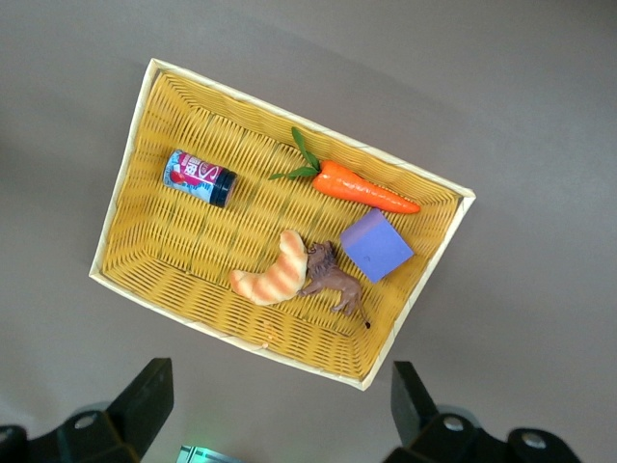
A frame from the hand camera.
In this image, is the striped croissant toy less than 200 mm from the tips of the fingers?
Answer:
No.
For alignment with the yellow basket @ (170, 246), would you move the gripper left or right?
Answer:
For the yellow basket, it's left.
